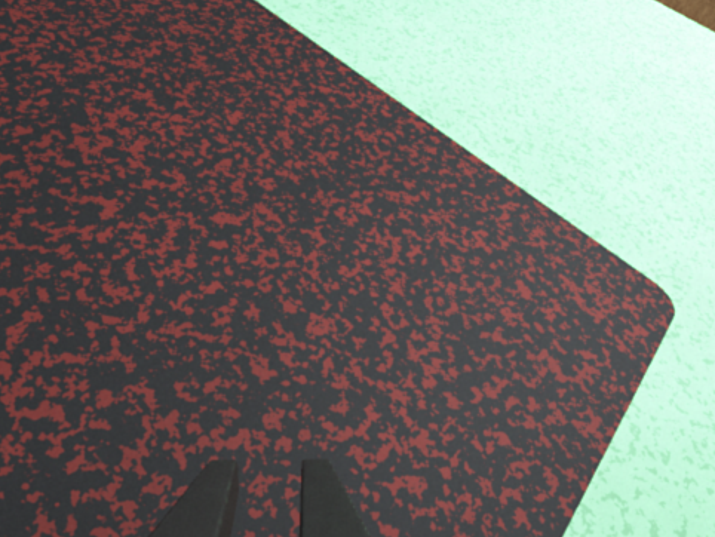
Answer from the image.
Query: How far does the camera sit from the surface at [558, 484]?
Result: 199 mm
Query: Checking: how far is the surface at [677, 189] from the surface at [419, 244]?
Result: 191 mm
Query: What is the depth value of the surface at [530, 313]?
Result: 248 mm
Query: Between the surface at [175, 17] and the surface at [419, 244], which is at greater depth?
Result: The surface at [175, 17]
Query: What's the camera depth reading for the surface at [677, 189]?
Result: 356 mm
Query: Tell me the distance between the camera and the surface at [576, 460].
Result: 208 mm
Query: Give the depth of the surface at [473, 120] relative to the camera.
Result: 337 mm
